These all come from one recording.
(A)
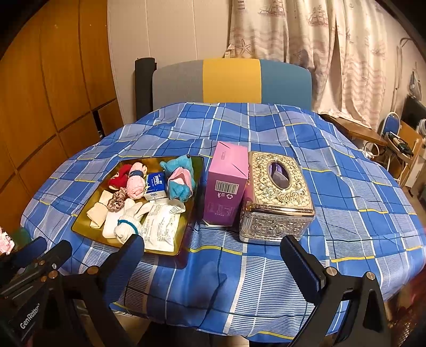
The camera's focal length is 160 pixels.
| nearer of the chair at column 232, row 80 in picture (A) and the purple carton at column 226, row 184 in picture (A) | purple carton |
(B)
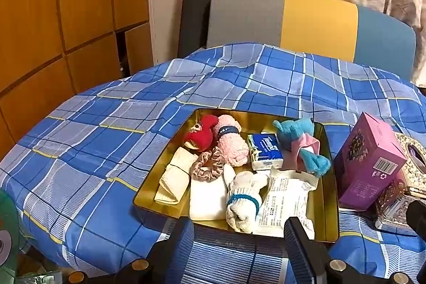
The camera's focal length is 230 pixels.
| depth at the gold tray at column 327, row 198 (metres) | 0.31 |
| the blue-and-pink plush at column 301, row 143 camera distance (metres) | 0.35 |
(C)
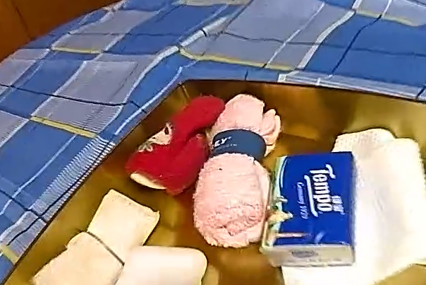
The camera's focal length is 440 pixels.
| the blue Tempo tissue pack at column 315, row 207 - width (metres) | 0.05 |
